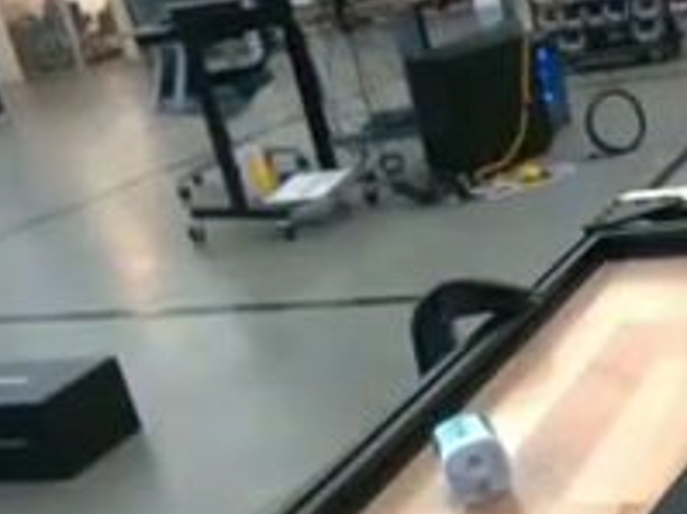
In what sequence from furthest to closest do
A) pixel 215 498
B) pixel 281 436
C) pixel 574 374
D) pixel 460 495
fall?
pixel 281 436
pixel 215 498
pixel 574 374
pixel 460 495

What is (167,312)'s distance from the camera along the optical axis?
3.962 metres

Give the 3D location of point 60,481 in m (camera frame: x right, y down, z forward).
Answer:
(-0.638, 0.531, 2.869)

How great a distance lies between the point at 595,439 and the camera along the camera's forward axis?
536mm

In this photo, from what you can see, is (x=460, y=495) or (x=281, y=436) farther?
(x=281, y=436)

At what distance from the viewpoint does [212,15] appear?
3.891 metres

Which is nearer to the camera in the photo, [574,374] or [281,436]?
[574,374]

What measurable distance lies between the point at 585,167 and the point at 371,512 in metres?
3.847

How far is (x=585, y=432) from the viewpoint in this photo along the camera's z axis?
0.548m

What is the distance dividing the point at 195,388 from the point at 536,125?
1830mm

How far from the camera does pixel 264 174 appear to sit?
4.650m

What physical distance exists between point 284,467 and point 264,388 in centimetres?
52.8

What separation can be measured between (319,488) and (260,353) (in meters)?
2.809

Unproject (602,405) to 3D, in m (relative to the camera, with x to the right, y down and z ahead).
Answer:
(0.134, 0.078, 0.572)

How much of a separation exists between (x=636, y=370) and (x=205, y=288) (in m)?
3.553

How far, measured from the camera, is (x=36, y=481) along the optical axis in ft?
9.570

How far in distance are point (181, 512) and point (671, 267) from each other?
194.3cm

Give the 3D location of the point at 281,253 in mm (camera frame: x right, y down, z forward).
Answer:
(-200, -9, 4231)

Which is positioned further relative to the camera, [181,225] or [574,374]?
[181,225]

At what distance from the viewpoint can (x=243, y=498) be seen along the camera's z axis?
248.8 centimetres

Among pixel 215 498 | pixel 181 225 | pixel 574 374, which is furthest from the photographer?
pixel 181 225

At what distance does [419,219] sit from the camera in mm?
4210

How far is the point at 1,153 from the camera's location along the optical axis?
607.9 centimetres
